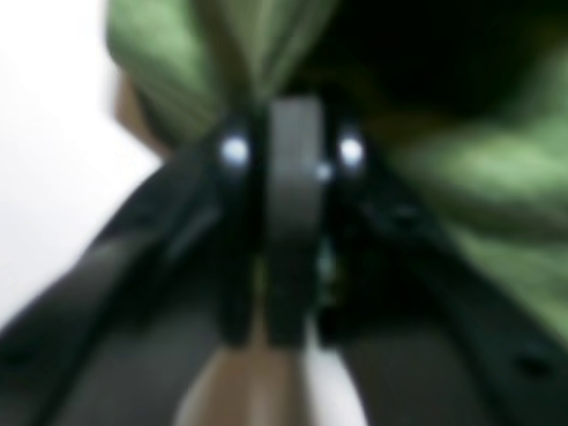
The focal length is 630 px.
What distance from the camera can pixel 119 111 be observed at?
154 mm

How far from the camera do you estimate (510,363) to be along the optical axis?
0.064 metres

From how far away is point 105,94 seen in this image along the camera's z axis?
15.5 cm

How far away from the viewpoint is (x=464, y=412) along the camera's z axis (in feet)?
0.214

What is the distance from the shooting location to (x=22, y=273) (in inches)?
5.63

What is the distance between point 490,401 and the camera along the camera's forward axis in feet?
0.199
